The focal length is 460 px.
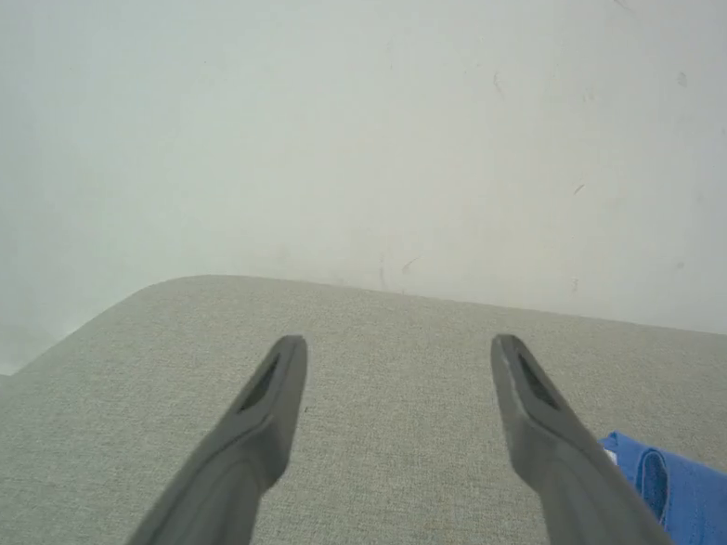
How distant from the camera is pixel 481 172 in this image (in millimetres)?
558

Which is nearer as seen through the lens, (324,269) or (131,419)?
(131,419)

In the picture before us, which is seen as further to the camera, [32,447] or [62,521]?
[32,447]

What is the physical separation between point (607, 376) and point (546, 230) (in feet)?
0.873

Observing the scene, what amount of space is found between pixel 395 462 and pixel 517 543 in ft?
0.267

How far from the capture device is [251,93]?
57.7cm

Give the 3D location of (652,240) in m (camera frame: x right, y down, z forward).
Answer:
(0.371, -0.043, 0.551)

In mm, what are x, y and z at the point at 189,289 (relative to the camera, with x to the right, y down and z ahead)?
(-197, 19, 543)

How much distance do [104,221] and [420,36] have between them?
0.524 metres

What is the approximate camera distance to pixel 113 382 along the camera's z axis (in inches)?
14.26

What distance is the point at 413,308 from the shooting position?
474 mm

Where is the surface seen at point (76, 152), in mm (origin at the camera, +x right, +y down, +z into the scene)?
(-393, -165, 666)

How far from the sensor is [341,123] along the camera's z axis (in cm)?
56.8

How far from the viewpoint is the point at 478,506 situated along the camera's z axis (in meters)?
0.242

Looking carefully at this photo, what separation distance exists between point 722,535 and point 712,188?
1.525ft

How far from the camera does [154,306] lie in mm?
495

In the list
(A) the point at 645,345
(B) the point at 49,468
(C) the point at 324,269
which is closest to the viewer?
(B) the point at 49,468

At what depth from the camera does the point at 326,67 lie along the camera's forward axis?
542 mm

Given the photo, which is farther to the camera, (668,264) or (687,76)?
(668,264)

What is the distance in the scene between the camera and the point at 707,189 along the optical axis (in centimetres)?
50.9

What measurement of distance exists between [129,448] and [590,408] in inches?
12.27

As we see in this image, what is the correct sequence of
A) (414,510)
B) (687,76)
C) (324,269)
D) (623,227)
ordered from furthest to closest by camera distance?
(324,269)
(623,227)
(687,76)
(414,510)

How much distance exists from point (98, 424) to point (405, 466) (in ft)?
0.681
